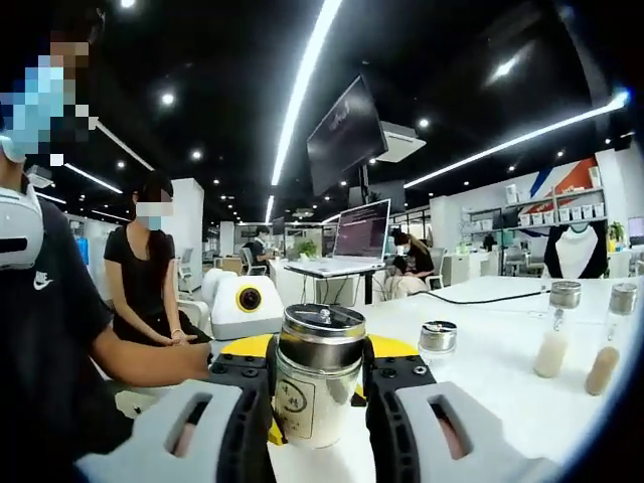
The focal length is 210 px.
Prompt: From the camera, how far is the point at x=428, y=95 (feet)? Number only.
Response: 7.1

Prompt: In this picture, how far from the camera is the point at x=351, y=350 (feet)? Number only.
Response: 0.3

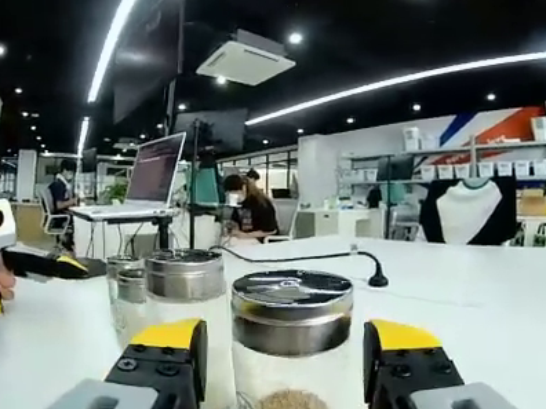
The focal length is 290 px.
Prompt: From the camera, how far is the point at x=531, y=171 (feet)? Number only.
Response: 9.9

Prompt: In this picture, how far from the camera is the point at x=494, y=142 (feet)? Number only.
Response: 12.0

